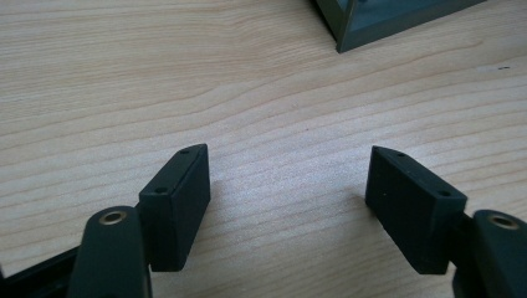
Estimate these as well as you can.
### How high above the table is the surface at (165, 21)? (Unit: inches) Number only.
0.0

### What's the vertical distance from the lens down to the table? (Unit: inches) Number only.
4.1

